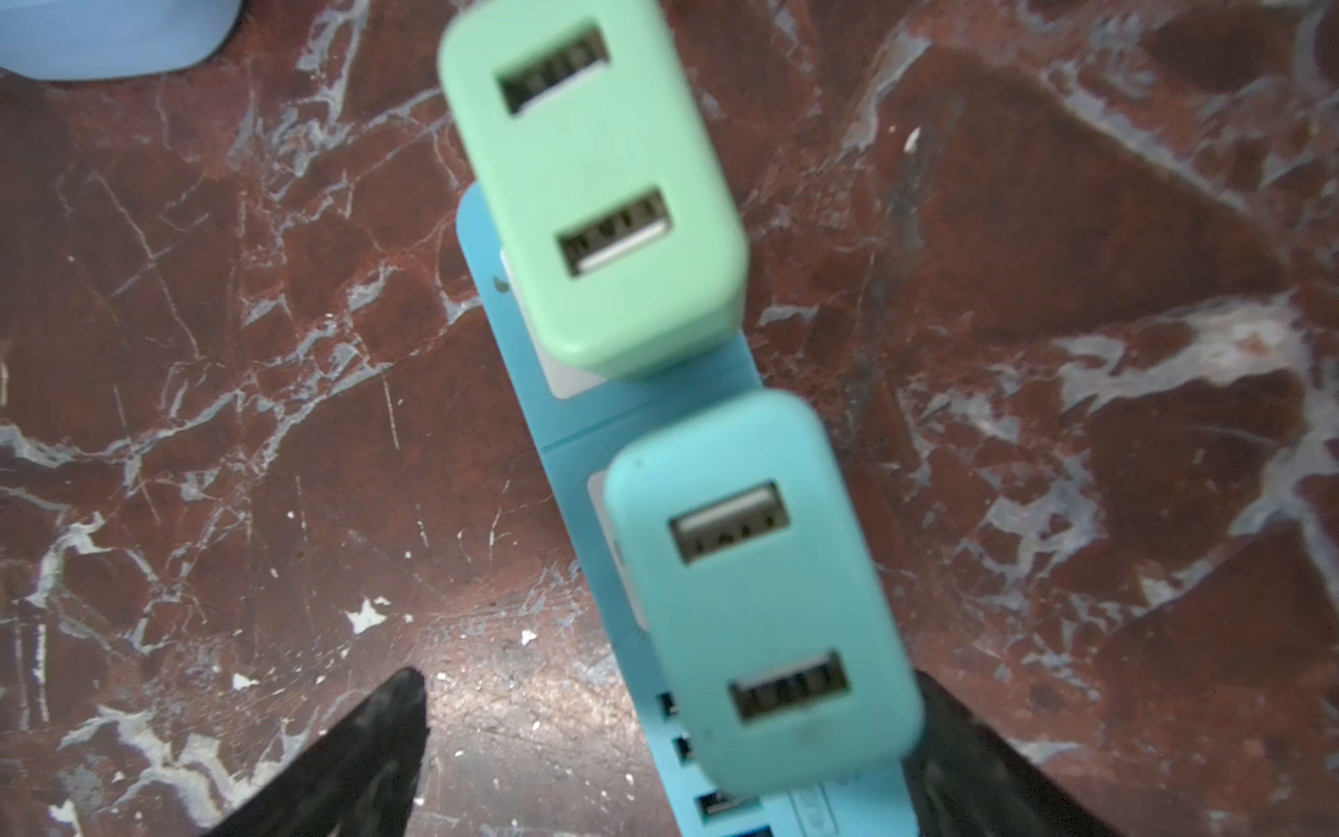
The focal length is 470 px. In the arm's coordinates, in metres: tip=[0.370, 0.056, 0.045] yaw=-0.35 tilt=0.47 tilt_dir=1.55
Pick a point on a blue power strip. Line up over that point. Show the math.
Blue power strip: at (580, 423)
Spot straight below the gripper: (651, 673)
Gap right in the picture ≈ -0.014 m
Gap up in the picture ≈ 0.050 m
Picture right, in the arm's axes = (cos(yaw), sin(yaw)) = (cos(-0.35), sin(-0.35)) = (0.939, -0.343)
Picture up, in the arm's axes = (-sin(yaw), cos(yaw)) = (0.343, 0.939)
Move = gap right × picture right + gap up × picture up = -0.014 × (0.939, -0.343) + 0.050 × (0.343, 0.939) = (0.004, 0.052) m
New position = tip + move = (0.370, 0.056) + (0.004, 0.052) = (0.374, 0.108) m
Distance to move = √(0.004² + 0.052²) = 0.052 m
Lined up before the move (within 0.02 m)? 0.052 ≥ 0.02, so no
